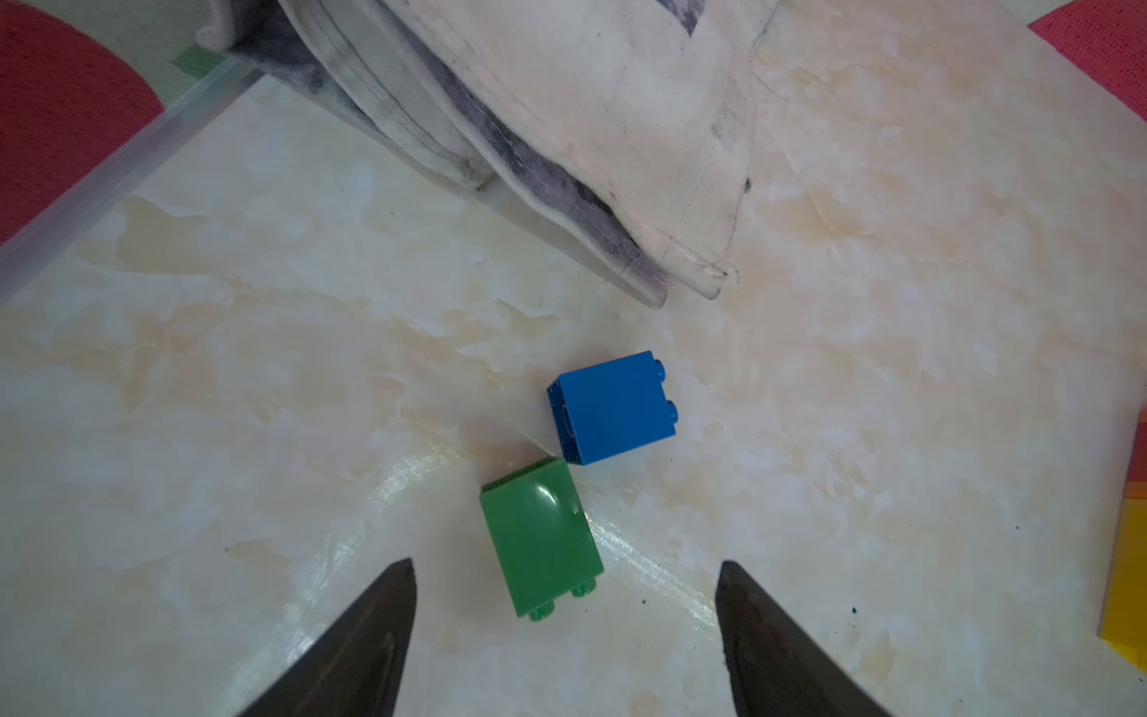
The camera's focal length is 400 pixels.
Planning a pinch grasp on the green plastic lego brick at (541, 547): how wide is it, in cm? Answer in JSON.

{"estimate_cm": 3.2}

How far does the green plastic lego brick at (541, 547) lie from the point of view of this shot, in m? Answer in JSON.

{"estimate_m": 0.135}

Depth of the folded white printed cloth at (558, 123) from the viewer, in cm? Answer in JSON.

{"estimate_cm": 15.0}

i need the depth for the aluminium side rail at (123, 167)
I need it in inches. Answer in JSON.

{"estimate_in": 6.5}

